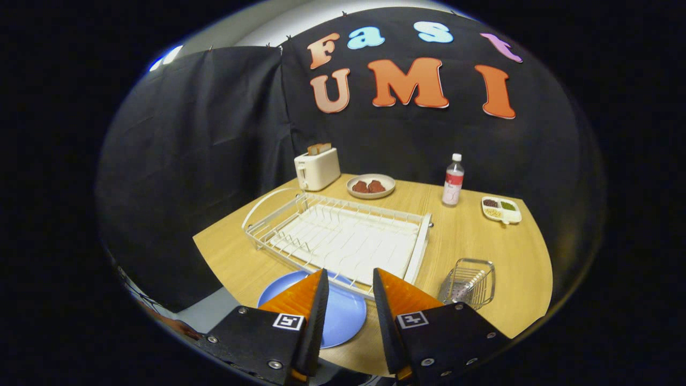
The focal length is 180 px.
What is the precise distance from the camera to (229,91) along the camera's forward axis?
0.628 m

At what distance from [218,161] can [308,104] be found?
0.636 metres

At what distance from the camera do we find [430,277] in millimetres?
285

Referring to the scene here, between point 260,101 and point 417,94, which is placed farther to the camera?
point 260,101

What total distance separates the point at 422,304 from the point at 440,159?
72.4 cm

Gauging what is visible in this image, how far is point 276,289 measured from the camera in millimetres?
273

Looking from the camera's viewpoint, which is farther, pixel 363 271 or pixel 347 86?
pixel 347 86

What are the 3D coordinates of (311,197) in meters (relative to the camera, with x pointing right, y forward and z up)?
(-0.113, 0.528, 0.011)

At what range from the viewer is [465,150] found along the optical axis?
571 mm

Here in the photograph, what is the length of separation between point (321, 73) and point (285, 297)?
1.068 metres

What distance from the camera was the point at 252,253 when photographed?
15.71 inches

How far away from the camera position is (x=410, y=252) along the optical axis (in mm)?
353

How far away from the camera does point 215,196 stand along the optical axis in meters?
0.800

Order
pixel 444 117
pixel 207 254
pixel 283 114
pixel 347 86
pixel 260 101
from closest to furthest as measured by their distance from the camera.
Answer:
pixel 207 254
pixel 444 117
pixel 347 86
pixel 260 101
pixel 283 114

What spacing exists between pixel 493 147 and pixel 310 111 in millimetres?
960

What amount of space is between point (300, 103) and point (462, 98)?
2.886ft

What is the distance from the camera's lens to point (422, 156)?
694mm

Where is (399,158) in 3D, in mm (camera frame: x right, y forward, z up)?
(234, 760, 215)

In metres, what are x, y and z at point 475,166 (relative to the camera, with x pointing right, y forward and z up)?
(0.527, 0.576, 0.159)

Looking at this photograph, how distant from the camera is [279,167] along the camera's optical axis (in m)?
1.053

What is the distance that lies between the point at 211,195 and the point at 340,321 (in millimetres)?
983

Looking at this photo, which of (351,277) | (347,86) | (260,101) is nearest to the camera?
(351,277)

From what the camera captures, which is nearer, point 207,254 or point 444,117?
point 207,254
